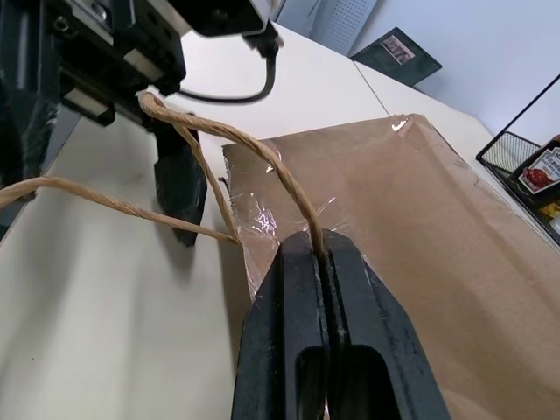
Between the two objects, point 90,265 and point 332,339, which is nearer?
point 332,339

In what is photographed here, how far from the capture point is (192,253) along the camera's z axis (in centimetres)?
19.0

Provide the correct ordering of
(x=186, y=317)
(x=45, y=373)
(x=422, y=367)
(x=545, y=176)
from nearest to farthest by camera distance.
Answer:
1. (x=422, y=367)
2. (x=45, y=373)
3. (x=186, y=317)
4. (x=545, y=176)

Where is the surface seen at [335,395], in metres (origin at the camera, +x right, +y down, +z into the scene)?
(0.011, 0.035, 0.065)

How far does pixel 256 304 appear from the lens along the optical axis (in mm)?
68

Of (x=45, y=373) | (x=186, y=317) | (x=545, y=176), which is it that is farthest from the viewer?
(x=545, y=176)

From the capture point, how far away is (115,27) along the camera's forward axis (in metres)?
0.135

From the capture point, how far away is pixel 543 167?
52.2 centimetres

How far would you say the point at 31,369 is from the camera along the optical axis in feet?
0.413

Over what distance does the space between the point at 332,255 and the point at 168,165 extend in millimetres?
134

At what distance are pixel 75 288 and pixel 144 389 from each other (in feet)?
0.179

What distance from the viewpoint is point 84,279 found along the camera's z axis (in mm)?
157

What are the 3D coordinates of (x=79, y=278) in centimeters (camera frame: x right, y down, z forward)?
(-9.0, 3.1, 15.7)

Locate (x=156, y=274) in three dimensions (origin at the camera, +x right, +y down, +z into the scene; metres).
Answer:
(-0.061, 0.032, 0.175)

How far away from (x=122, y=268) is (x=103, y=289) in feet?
0.045

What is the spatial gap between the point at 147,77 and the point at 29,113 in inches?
3.36

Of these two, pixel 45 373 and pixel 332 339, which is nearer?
pixel 332 339

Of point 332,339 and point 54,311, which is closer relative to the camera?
point 332,339

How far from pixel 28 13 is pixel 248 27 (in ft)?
0.316

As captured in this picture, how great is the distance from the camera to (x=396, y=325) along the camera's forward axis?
0.063 m

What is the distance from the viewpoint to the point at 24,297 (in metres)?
0.141

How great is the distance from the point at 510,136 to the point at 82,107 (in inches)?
25.87

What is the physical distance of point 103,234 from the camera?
6.95 inches
